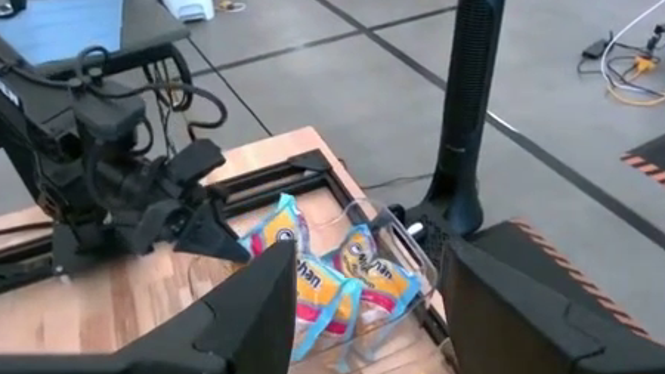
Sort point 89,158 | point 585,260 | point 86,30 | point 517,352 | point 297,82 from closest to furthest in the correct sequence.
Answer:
1. point 517,352
2. point 89,158
3. point 86,30
4. point 585,260
5. point 297,82

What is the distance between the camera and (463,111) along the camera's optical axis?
153.1 centimetres

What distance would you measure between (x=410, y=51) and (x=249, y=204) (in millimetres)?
2501

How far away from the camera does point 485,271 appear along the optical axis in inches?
3.43

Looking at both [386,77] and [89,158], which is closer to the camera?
[89,158]

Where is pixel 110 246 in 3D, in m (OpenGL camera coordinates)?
(-0.329, -0.087, -0.701)

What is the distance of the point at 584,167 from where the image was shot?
2.019 meters

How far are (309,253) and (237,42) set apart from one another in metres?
2.924

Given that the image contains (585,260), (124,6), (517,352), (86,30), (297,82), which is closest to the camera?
(517,352)

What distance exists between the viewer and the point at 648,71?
2585 mm

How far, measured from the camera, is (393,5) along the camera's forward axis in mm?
3593

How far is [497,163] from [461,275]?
2.124m

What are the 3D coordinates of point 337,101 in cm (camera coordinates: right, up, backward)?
(2.8, 46.4, -259.0)

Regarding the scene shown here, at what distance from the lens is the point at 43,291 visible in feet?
2.193

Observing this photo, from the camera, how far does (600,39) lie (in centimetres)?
293.6

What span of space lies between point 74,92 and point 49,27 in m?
0.779

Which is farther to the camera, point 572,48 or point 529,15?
point 529,15

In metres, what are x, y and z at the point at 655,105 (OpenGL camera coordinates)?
(1.586, 0.399, -2.335)

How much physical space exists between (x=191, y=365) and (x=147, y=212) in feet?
1.429

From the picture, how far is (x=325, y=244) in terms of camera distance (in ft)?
2.341

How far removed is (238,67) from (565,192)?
1998mm

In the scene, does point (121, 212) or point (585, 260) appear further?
point (585, 260)

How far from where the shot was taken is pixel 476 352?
0.287 ft
